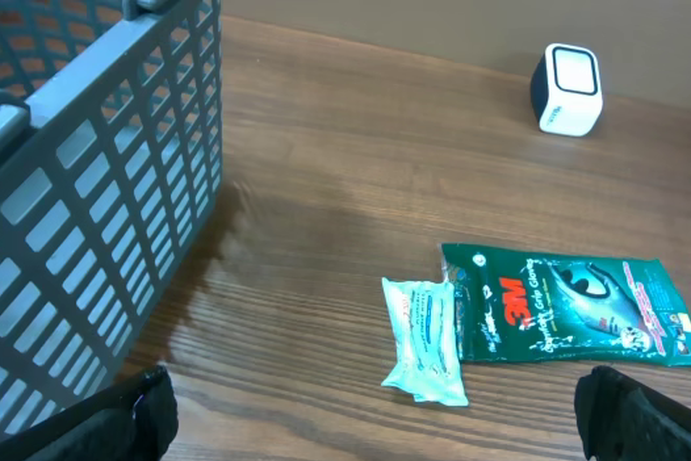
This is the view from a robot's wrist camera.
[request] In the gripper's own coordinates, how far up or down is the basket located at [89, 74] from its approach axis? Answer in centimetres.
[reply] 5.3 centimetres up
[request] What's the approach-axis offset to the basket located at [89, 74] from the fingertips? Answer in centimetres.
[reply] ~15.3 centimetres
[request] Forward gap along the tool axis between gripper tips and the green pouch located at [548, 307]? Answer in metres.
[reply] ~0.313 metres
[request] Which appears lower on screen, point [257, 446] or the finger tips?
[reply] point [257, 446]
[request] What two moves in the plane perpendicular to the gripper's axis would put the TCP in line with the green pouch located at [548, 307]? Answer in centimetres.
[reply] 18.1 centimetres right / 20.1 centimetres down
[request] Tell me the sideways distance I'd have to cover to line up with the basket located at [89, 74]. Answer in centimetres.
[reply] 14.5 centimetres left
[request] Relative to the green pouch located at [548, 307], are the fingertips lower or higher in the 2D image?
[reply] lower
